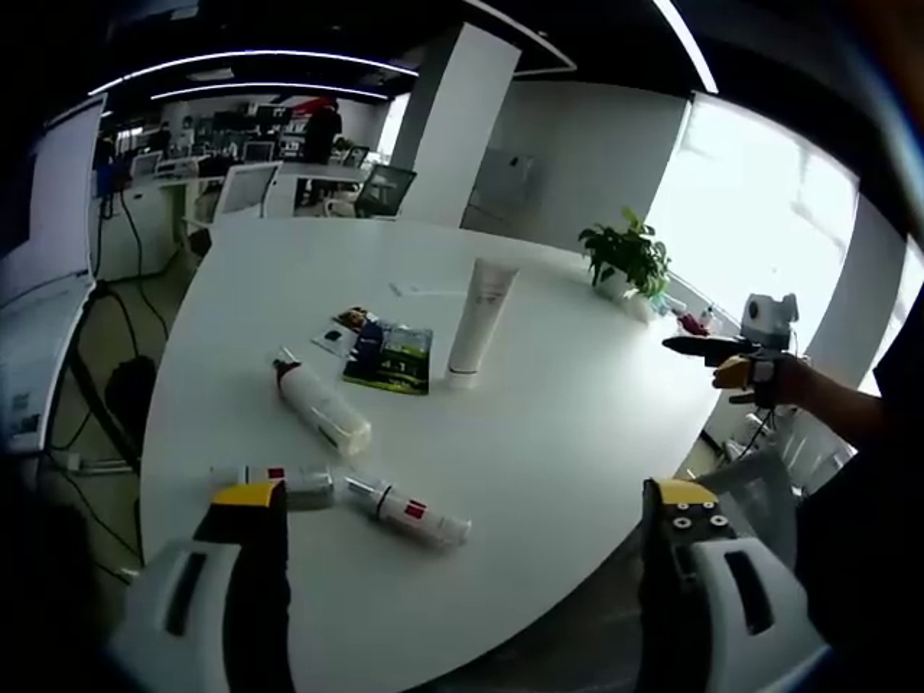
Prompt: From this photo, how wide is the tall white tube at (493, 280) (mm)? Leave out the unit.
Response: 43

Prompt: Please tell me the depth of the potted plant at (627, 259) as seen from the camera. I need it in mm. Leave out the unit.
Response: 993

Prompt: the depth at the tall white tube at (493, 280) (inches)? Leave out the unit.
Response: 13.4

